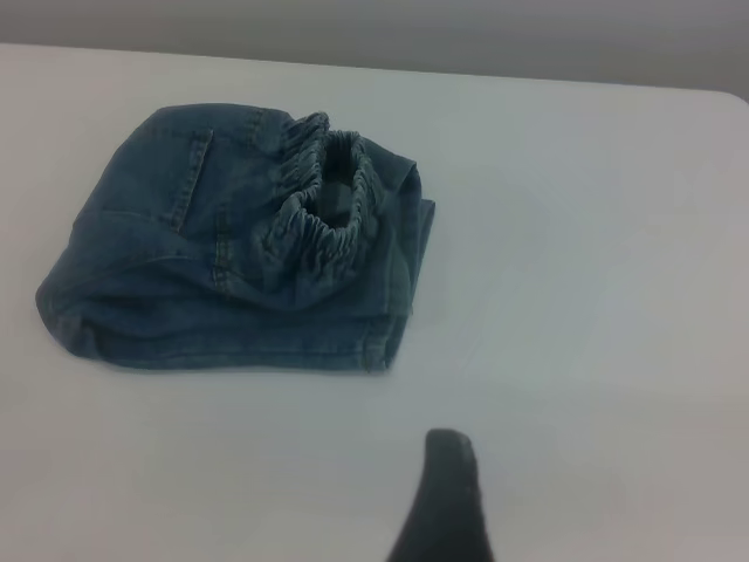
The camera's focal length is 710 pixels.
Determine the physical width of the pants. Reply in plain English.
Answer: Close to 27.5 cm.
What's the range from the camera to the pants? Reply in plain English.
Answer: Roughly 52.4 cm from the viewpoint.
